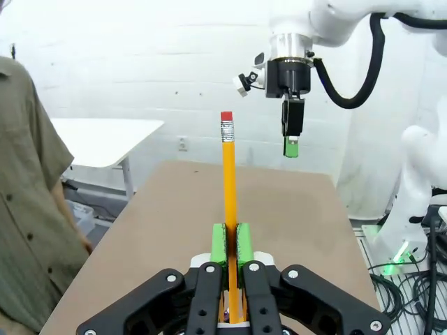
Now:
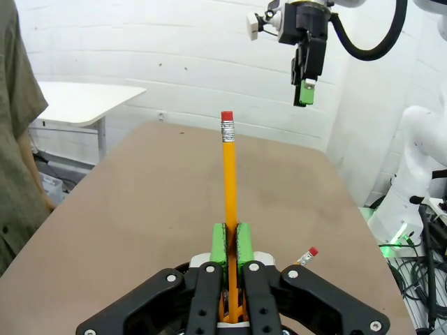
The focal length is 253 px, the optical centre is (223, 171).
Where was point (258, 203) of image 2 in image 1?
[259, 239]
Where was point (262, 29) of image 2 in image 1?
[250, 87]
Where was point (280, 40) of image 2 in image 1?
[266, 96]
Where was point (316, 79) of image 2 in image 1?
[298, 136]
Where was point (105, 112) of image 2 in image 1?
[126, 153]
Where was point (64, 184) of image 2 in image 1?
[95, 211]
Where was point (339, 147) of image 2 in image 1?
[356, 157]
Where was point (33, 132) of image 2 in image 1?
hidden
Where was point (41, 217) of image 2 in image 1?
[79, 256]
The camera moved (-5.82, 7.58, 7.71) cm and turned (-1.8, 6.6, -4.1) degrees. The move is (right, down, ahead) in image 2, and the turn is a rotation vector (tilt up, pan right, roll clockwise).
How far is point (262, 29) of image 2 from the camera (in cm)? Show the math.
In image 1: (250, 87)
Lens distortion: too large to triangulate
Estimated depth ≈ 38.3 cm
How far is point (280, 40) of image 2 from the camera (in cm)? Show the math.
In image 1: (266, 96)
Lens distortion: too large to triangulate
Estimated depth ≈ 39.7 cm
